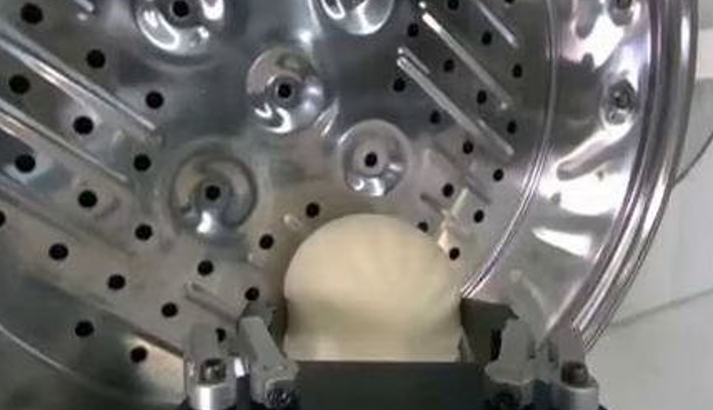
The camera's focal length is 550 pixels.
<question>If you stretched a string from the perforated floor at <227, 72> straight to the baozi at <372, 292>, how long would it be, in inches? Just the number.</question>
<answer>4.3</answer>
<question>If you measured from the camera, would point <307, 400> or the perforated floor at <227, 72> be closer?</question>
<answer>point <307, 400></answer>
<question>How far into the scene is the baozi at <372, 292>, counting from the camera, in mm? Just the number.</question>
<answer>233</answer>
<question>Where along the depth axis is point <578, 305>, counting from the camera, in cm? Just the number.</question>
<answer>23.4</answer>
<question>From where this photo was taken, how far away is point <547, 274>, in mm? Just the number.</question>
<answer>259</answer>
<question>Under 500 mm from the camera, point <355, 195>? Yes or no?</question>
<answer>yes</answer>
